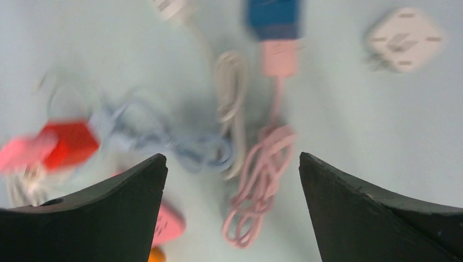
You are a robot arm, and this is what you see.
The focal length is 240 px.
Operator: Would a gripper nudging the orange socket block seen at (77, 146) straight to the image's vertical midline push it right or left?
Robot: right
Operator: Were the orange socket block seen at (77, 146) exchanged with an item placed at the very middle of the picture, in which direction, left or right, would the orange socket block seen at (77, 146) be carried?
Robot: right
Operator: With pixel x growing to the right, is the plug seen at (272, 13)'s x-coordinate smaller or larger than the gripper's in the camera image?
Robot: larger
Operator: Which wording, farther from or closer to, turns 'the pink triangular power strip seen at (171, 226) is ___ the lens than the plug' into a correct statement?
Robot: farther from
Operator: If the plug is to end up where the pink triangular power strip seen at (171, 226) is now, must it go left or right in the camera view?
Robot: left
Operator: Which wording, farther from or closer to, turns 'the pink triangular power strip seen at (171, 226) is ___ the lens than the plug' into a correct statement?
Robot: farther from
